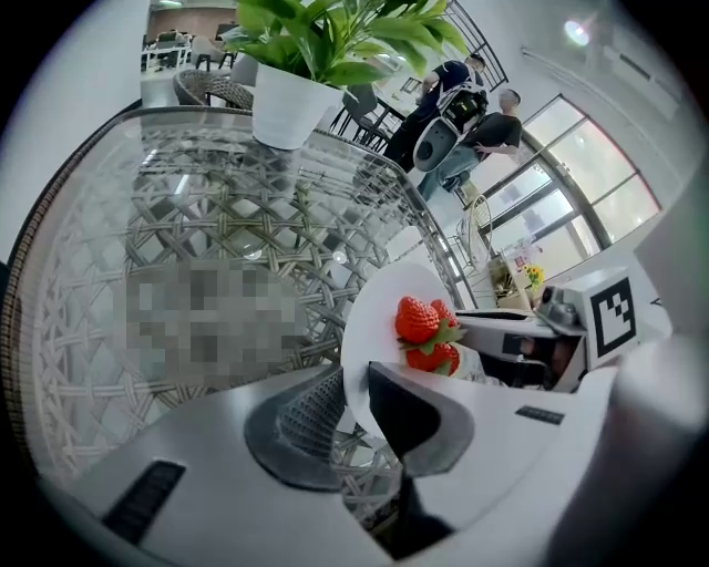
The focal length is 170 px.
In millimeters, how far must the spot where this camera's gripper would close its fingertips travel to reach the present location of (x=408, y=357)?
39

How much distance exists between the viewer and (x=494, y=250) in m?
3.19

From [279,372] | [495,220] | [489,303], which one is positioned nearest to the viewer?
[279,372]

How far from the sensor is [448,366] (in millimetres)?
120

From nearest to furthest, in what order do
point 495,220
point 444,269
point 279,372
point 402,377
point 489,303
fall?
1. point 402,377
2. point 279,372
3. point 444,269
4. point 489,303
5. point 495,220

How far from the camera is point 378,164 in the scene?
33.7cm

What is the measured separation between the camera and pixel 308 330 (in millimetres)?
129

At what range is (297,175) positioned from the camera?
0.628 ft

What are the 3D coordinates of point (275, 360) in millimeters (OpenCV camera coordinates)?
(-58, 56, 106)

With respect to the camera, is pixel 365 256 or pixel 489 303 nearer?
pixel 365 256

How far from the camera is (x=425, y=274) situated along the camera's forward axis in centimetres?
14.6

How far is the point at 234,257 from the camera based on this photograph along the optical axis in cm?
11.7

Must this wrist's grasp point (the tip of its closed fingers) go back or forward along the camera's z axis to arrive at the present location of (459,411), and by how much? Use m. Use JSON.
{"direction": "back", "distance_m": 0.064}

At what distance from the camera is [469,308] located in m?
0.28

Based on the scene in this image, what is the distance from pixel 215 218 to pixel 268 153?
133mm

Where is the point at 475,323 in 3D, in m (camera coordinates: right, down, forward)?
(0.110, 0.038, 0.134)

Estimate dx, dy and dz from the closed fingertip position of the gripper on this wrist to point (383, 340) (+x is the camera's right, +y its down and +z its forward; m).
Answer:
(0.012, -0.010, 0.011)

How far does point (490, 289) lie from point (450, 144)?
2.46 metres

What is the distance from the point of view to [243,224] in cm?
13.1

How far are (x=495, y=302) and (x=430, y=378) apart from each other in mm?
3411

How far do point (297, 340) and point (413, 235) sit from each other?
9.94 inches

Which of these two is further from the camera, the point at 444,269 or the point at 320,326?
the point at 444,269

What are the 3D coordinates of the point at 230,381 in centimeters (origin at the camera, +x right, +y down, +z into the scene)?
(-8.2, 6.5, 8.5)

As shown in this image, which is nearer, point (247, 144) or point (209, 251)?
point (209, 251)

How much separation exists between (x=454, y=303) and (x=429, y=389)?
24.5 centimetres

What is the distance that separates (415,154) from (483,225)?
11.102 feet

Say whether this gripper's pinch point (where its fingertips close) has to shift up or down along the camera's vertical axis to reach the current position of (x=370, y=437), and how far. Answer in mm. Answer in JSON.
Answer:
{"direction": "down", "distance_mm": 78}
